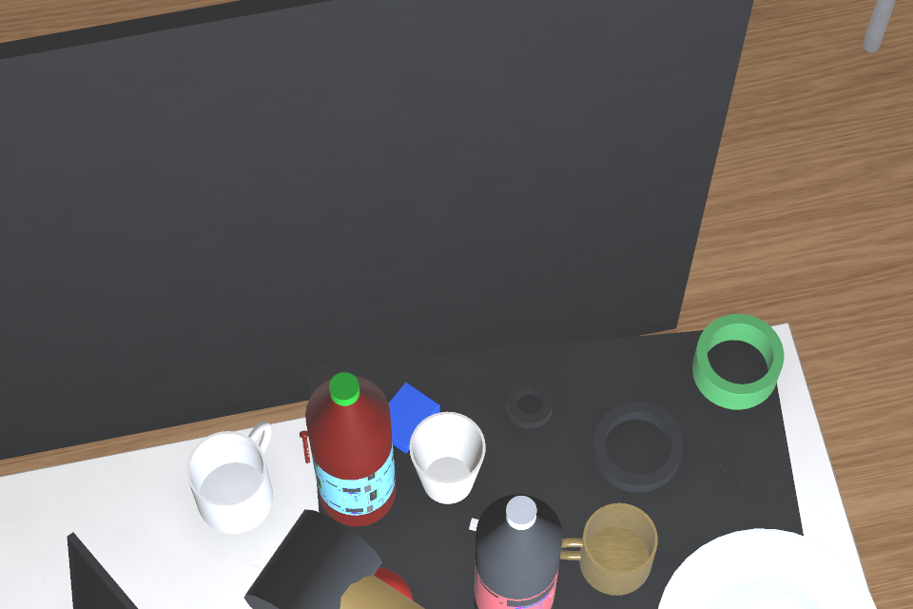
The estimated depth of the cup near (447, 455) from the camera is 7.8 feet.
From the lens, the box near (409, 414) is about 7.9 feet away.
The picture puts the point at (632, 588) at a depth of 7.6 feet.
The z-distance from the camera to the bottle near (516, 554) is 6.8 feet.
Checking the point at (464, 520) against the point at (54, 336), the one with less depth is the point at (464, 520).
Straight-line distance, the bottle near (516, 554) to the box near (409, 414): 1.2 feet.
